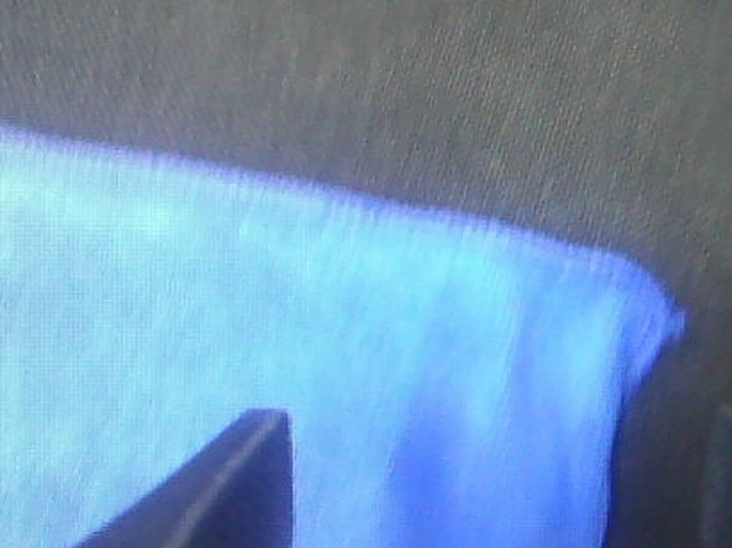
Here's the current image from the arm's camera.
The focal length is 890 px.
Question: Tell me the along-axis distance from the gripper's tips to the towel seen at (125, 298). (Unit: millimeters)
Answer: 52

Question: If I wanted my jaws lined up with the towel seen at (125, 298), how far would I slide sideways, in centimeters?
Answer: 6.8 left

